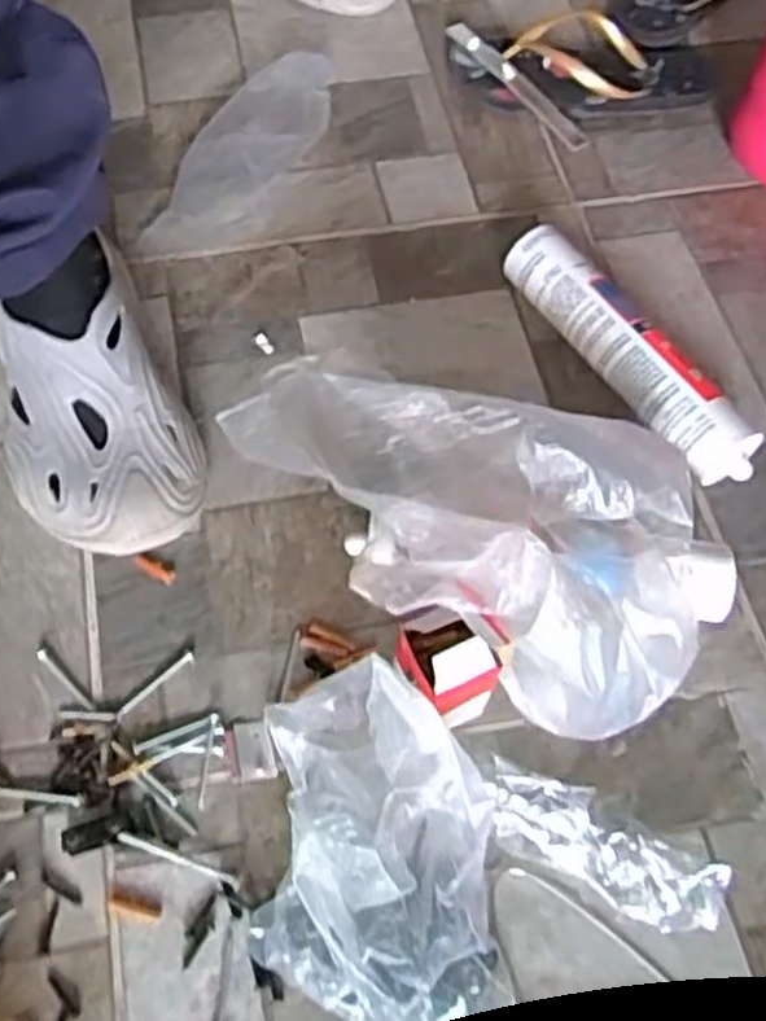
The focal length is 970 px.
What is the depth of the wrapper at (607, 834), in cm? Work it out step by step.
Edges: (482, 773), (725, 906)
Actual size: about 14.7 cm
Size in pixels = sqrt((725 - 482)^2 + (906 - 773)^2) = 277 px
Distance from the camera = focal length * actual size / size in pixels = 970 * 14.7 / 277 = 51.5 cm
